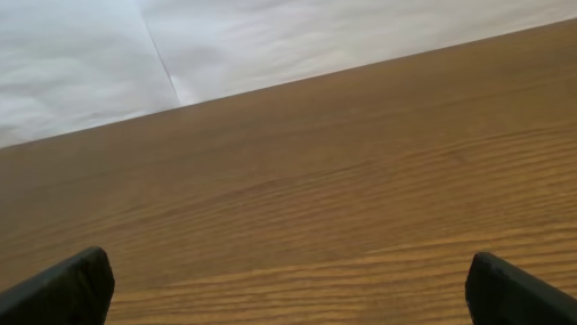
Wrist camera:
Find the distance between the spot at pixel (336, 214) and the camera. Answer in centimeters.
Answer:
35.9 centimeters
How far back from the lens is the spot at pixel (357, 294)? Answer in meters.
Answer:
0.285 meters
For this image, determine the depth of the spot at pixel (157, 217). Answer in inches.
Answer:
16.6 inches
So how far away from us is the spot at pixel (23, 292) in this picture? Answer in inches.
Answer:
2.9 inches
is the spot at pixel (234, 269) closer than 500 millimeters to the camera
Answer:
yes
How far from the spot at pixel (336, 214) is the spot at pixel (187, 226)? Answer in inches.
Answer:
6.3 inches
